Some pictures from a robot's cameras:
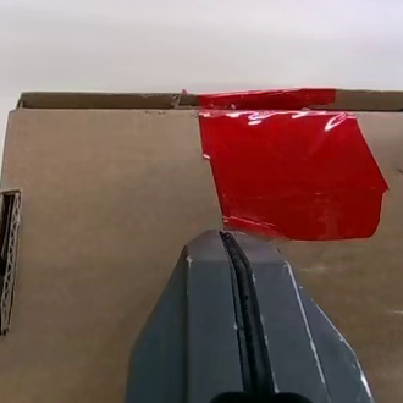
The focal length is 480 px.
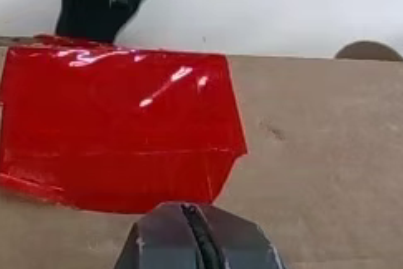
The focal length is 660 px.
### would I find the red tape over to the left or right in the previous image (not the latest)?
Right

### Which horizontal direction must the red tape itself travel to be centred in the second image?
Right

